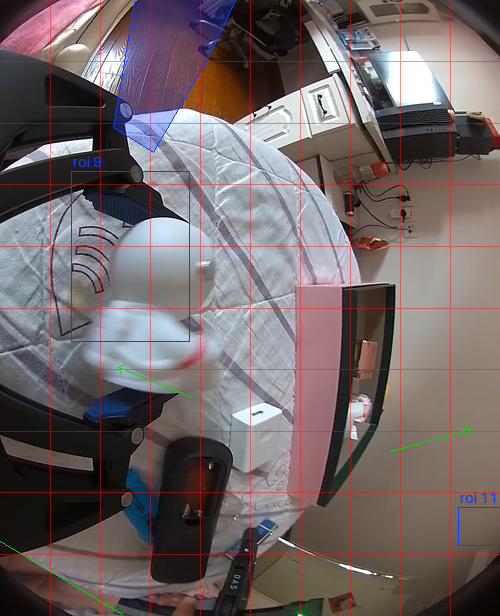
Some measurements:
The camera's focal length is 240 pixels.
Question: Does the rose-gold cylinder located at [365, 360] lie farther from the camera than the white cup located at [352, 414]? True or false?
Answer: True

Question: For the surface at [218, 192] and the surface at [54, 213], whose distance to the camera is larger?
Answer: The surface at [218, 192]

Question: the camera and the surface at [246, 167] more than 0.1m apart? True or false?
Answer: True

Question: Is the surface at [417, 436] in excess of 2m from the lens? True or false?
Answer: False

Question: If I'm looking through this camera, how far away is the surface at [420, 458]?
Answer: 0.96m

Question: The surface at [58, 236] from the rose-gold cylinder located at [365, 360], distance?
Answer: 0.33m

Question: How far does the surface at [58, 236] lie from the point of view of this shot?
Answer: 0.08m

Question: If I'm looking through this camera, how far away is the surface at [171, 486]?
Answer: 0.10m

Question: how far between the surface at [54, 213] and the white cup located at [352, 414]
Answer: 0.31m

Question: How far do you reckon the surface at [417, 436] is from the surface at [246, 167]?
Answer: 1.64m

